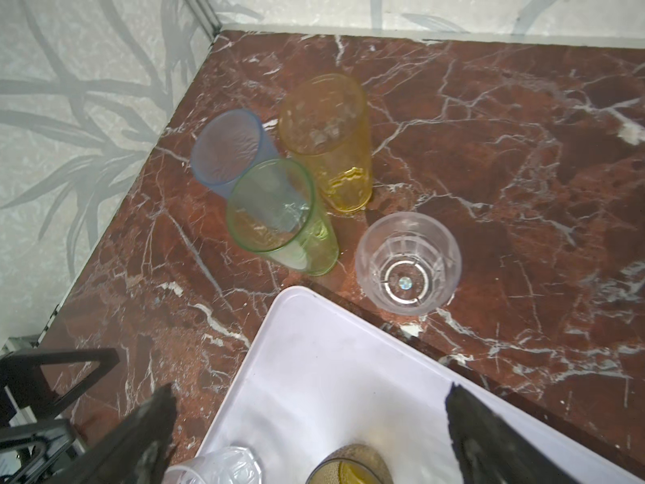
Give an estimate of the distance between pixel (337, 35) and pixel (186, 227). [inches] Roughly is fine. approx 16 in
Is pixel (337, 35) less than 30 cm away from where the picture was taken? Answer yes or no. no
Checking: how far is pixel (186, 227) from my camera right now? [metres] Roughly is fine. It's about 0.44 m away.
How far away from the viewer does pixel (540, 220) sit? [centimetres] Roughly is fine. It's about 30 cm away.
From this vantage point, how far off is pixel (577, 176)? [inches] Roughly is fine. Depth: 12 in.
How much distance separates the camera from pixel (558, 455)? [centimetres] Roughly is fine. Depth: 24 cm.
